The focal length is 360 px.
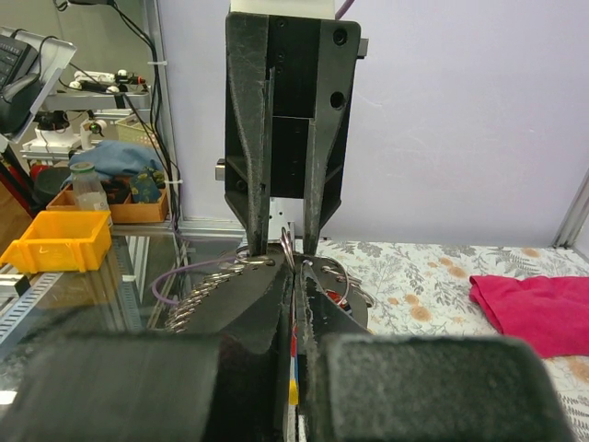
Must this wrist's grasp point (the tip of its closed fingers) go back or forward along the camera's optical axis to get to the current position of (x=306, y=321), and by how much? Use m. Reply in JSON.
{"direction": "back", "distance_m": 0.062}

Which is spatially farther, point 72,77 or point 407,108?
point 72,77

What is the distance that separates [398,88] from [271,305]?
2.540 ft

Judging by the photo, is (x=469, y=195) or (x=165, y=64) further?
(x=469, y=195)

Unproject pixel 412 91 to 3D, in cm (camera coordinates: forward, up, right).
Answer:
(77.2, 28.8, 24.8)

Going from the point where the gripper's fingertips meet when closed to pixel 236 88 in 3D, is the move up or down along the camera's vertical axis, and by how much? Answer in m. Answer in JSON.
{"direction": "up", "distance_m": 0.085}

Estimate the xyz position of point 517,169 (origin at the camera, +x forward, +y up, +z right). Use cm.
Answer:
(86.5, 13.4, 53.3)

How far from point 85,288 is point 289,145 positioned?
0.641 m

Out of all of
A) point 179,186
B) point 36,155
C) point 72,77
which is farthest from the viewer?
point 72,77

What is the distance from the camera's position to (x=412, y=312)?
0.674m

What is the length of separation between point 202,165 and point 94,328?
42.0 cm

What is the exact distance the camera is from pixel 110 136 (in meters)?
1.264

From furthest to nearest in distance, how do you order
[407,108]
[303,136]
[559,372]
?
[407,108]
[559,372]
[303,136]

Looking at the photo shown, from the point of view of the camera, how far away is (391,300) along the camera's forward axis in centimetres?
69.9

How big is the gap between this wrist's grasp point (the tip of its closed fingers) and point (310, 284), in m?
0.033

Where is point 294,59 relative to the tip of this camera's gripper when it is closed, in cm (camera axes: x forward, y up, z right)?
(3.9, 10.6, -0.1)

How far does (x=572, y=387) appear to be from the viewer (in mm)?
550

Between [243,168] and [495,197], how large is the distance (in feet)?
2.869

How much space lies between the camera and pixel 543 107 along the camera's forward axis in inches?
31.11

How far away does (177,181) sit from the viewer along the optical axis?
0.854 meters

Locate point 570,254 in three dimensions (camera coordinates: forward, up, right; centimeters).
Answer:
(88.1, -7.3, 67.4)

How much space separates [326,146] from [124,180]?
903mm

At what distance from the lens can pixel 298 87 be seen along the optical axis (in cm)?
19.5

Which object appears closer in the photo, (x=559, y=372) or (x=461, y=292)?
(x=559, y=372)

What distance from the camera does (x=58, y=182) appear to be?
1241mm

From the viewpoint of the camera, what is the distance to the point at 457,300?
0.710 metres

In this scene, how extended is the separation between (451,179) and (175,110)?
662 mm
